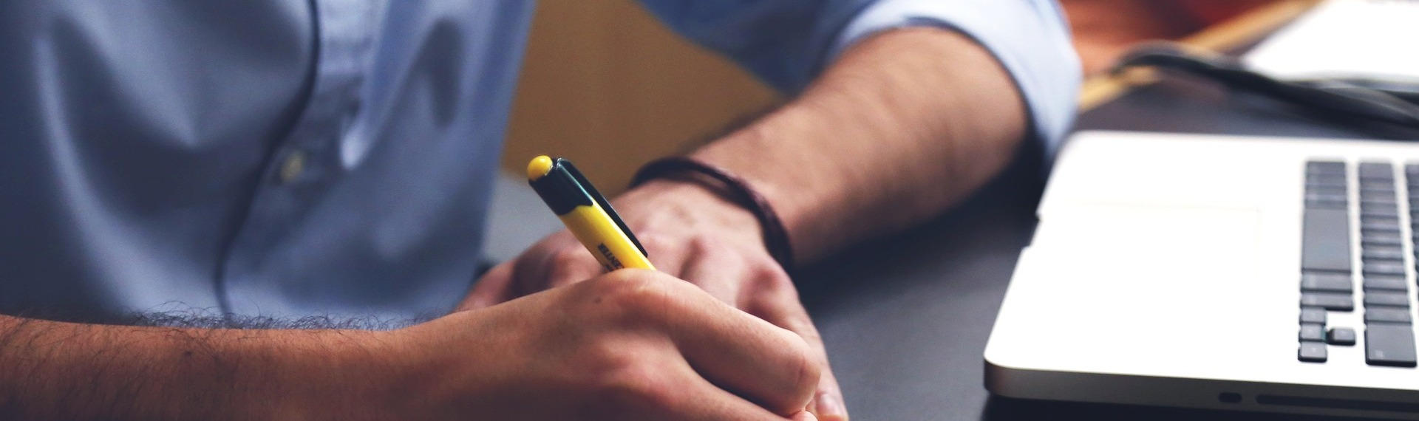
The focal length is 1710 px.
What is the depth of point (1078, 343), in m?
0.640
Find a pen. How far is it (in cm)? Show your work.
Location: (586, 214)
Edge pixels: (532, 159), (640, 268)
Size in pixels = √((640 − 532)² + (268 − 159)²) = 153 px
Real size ≈ 5.3 cm
Depth = focal length × real size / size in pixels = 1710 × 5.3 / 153 = 59.2 cm
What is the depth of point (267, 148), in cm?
85.4
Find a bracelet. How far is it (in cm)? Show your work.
Location: (727, 192)
Edge pixels: (657, 159), (792, 247)
Size in pixels = √((792 − 657)² + (247 − 159)²) = 161 px
Real size ≈ 7.4 cm
Depth = focal length × real size / size in pixels = 1710 × 7.4 / 161 = 78.6 cm
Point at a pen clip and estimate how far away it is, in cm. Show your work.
Location: (601, 203)
Edge pixels: (561, 159), (649, 257)
Size in pixels = √((649 − 561)² + (257 − 159)²) = 132 px
Real size ≈ 4.5 cm
Depth = focal length × real size / size in pixels = 1710 × 4.5 / 132 = 58.3 cm
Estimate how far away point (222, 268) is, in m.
0.861
